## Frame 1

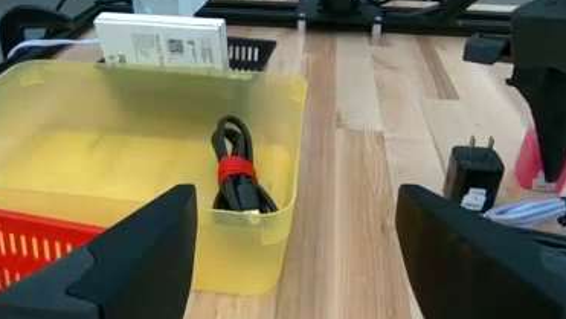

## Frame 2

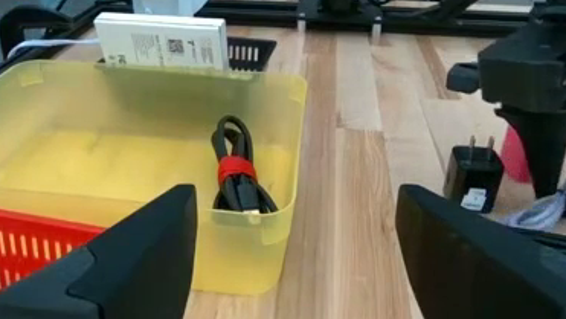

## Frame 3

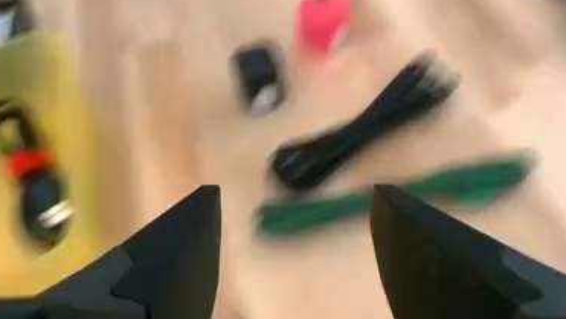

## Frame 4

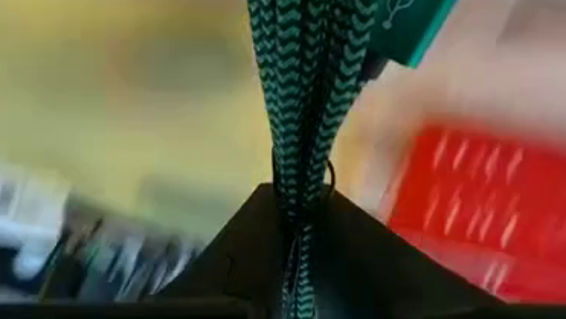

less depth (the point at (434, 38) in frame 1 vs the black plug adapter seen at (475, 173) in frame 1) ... the black plug adapter seen at (475, 173) in frame 1
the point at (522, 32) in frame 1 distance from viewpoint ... 0.289m
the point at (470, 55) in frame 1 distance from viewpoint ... 0.378m
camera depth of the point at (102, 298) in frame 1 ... 0.061m
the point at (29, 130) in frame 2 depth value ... 0.425m
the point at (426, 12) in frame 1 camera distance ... 0.744m
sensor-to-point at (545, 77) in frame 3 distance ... 0.371m
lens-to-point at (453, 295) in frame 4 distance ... 0.063m
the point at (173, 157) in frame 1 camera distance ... 0.417m
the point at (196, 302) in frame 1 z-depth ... 0.288m
